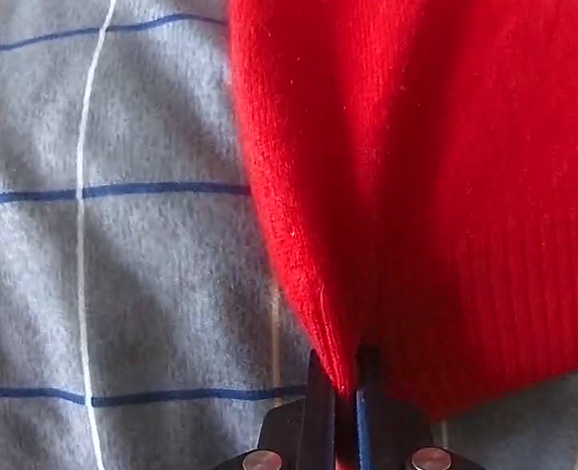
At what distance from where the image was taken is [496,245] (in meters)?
0.109

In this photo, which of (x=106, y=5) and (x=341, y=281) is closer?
(x=341, y=281)

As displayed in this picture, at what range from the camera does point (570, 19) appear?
126 mm

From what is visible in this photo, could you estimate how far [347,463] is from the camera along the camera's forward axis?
9.4 centimetres

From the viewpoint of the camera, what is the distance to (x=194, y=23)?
12.4 cm

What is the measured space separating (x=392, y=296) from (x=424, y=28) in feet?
0.231

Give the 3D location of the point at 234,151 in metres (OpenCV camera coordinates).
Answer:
(-0.013, -0.020, 0.114)

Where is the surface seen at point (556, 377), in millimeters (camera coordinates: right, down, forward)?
(72, 39, 115)

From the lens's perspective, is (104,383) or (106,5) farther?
(106,5)

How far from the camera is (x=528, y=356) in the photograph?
11.0 centimetres

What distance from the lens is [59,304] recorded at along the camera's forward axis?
0.352 feet

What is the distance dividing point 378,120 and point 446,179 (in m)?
0.022

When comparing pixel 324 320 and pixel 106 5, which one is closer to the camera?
pixel 324 320

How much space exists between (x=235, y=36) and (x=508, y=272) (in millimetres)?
90

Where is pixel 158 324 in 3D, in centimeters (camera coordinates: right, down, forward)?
(-3.0, 2.0, 10.9)

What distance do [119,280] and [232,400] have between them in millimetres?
38

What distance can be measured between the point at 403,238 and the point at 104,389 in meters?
0.079

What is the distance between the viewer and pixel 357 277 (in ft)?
0.348

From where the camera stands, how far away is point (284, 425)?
89 millimetres

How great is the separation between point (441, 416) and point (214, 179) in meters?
0.079

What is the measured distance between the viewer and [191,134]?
114 millimetres
